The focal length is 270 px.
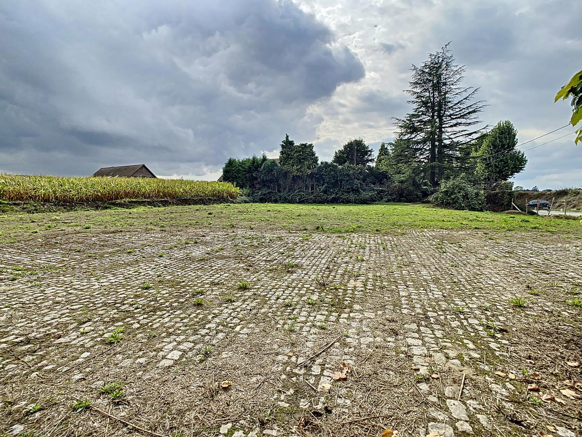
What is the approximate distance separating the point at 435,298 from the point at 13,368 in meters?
4.59

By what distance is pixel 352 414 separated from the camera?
5.96 feet

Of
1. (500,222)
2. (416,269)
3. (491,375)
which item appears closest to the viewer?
(491,375)

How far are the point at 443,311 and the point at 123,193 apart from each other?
793 inches

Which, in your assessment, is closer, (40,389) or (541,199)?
(40,389)

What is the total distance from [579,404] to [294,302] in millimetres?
2652

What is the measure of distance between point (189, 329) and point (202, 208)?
1597cm

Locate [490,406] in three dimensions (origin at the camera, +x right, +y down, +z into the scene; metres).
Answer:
(1.39, 1.30, 1.86)

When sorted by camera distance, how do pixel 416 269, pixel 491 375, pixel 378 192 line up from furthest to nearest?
pixel 378 192
pixel 416 269
pixel 491 375

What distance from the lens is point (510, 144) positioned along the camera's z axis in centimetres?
2656

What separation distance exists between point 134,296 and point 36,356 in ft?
4.49

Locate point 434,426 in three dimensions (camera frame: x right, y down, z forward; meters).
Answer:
(0.92, 1.33, 1.71)

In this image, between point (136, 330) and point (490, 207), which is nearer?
point (136, 330)

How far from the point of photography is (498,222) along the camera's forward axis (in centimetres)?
1177

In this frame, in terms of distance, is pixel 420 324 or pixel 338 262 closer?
pixel 420 324

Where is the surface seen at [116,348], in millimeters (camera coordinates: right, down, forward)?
(-1665, 1236, 2551)

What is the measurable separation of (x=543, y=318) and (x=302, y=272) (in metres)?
3.29

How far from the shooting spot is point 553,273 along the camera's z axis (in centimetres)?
477

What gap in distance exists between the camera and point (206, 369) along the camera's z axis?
2.26 m

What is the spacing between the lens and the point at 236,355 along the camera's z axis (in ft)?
8.09

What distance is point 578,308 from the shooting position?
3.35 metres

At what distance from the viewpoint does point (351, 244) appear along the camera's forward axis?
7426mm

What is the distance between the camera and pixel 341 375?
220 centimetres
